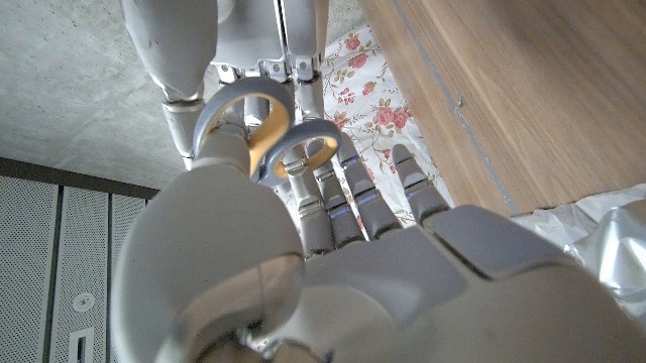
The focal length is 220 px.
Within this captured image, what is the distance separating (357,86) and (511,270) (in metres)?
0.776

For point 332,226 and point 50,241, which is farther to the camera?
point 50,241

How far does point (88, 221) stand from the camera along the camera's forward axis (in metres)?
1.137

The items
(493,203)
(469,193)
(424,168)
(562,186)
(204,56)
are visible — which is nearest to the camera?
(204,56)

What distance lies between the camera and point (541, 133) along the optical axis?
0.202 meters

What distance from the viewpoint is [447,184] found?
54.5 cm

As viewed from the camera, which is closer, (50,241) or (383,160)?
(383,160)

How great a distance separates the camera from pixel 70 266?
1.020m

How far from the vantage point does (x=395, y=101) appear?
693mm

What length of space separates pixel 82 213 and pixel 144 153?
39.0 centimetres

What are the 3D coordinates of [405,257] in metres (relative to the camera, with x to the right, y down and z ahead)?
(0.025, 0.019, 0.065)

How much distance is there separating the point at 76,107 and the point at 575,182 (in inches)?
52.82

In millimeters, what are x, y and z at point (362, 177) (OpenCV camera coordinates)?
(30, -6, 148)

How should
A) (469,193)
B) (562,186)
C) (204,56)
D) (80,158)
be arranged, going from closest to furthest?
(204,56)
(562,186)
(469,193)
(80,158)

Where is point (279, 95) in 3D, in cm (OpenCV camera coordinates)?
(-1.9, -4.1, 11.0)

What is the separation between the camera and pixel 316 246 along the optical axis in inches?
4.46

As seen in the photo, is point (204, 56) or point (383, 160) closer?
point (204, 56)

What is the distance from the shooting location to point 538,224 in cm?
24.6

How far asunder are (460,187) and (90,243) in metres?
1.580

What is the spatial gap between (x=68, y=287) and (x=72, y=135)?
61.3 centimetres

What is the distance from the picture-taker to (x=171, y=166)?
53.63 inches

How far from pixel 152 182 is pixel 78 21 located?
0.974 m

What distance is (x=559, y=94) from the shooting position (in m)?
0.171
